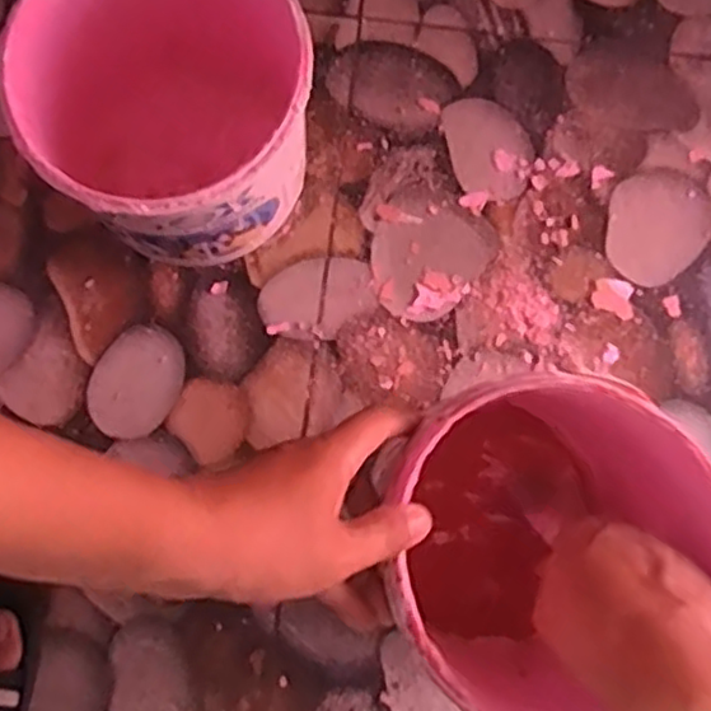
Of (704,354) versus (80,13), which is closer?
(80,13)

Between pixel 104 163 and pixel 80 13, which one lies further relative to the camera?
pixel 104 163

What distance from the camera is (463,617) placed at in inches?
23.31

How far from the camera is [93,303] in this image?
604mm

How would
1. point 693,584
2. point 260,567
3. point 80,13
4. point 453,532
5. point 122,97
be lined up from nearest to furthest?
point 260,567 < point 693,584 < point 80,13 < point 122,97 < point 453,532

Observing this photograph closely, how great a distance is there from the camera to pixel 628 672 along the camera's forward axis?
0.353 meters

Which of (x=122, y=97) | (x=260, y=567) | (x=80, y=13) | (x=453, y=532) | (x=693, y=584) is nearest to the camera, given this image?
(x=260, y=567)

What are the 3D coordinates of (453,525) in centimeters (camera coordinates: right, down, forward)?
(6.7, 11.8, 59.7)

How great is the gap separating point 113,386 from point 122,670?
0.201 m

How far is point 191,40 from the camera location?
1.745 feet

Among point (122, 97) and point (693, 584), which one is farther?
point (122, 97)

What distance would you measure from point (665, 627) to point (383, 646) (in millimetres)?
276

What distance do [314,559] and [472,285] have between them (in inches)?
12.66

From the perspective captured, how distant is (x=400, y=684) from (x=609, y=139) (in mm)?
436

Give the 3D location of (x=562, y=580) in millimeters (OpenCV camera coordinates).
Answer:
(99, 107, 419)

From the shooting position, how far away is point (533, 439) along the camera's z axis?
1.944 feet

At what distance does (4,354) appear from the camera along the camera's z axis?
1.982 feet

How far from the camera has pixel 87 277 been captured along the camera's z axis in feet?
1.980

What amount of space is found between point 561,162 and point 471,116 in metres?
0.079

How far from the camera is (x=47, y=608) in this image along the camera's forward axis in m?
0.582

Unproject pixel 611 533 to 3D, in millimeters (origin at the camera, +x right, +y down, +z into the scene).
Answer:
(126, 86, 427)

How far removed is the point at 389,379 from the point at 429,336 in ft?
0.146

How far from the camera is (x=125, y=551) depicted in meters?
0.309
